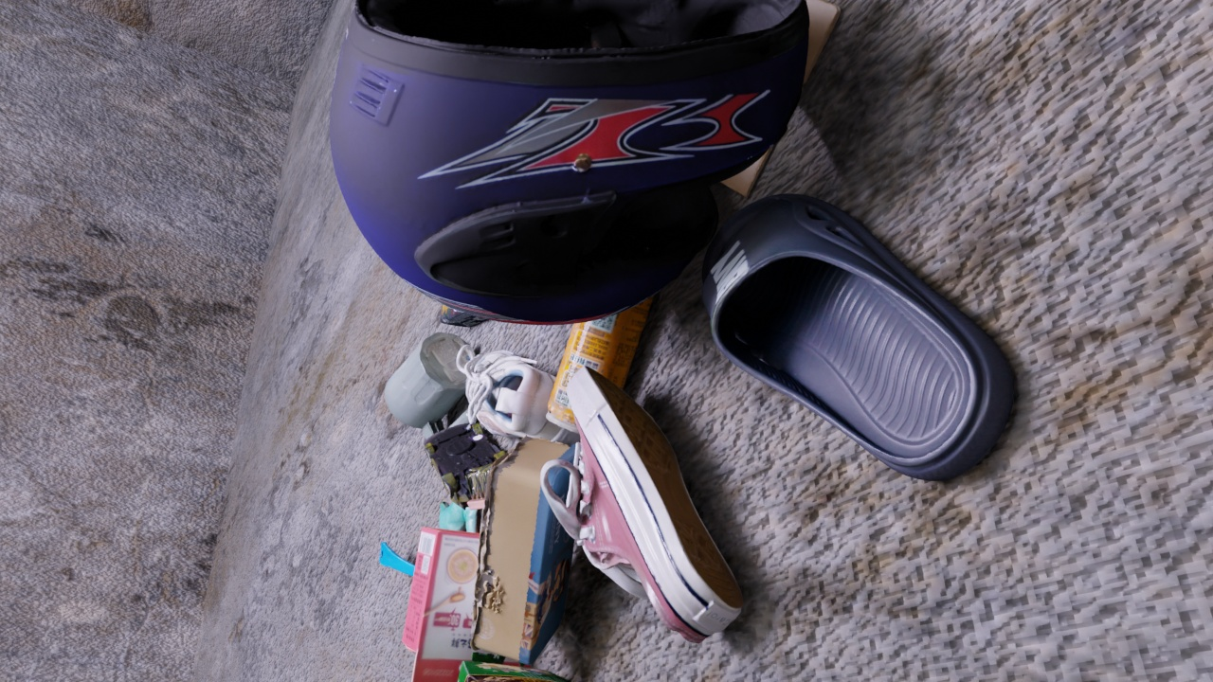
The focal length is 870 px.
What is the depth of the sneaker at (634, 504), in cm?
62.5
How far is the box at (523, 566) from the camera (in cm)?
70.1
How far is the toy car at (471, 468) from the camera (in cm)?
93.1
